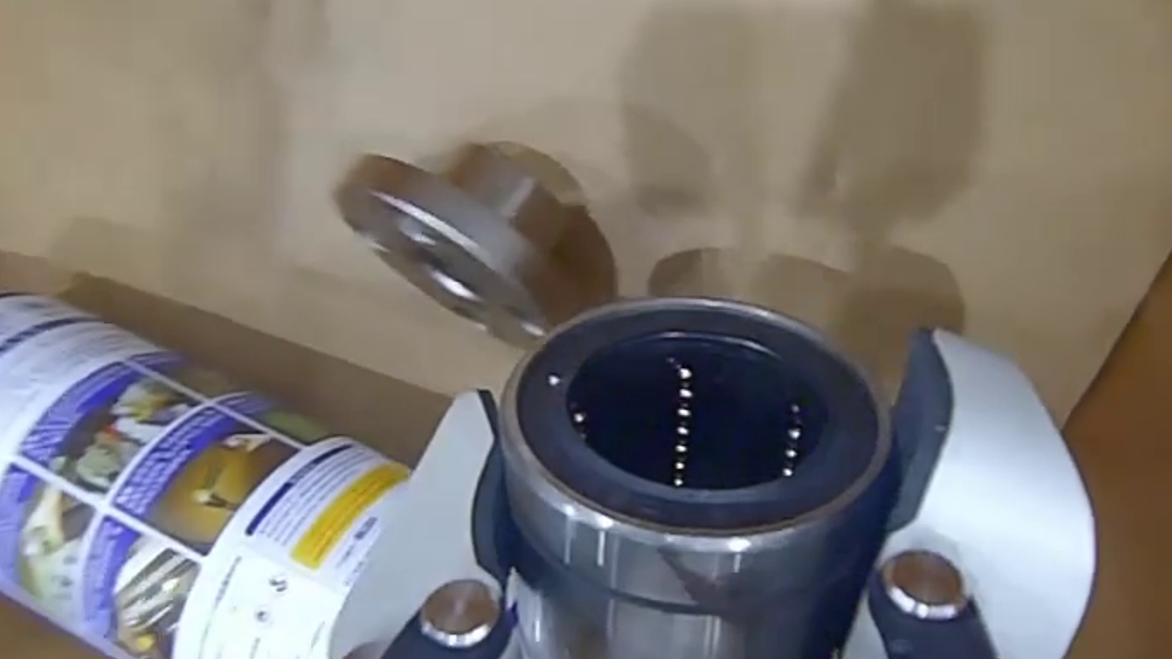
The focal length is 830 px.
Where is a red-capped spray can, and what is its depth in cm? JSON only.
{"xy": [101, 488], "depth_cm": 16.4}
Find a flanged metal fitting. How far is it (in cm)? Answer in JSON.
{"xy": [472, 232], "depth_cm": 14.9}
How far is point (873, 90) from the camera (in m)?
0.162
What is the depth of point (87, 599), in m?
0.166
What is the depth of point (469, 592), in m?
0.090
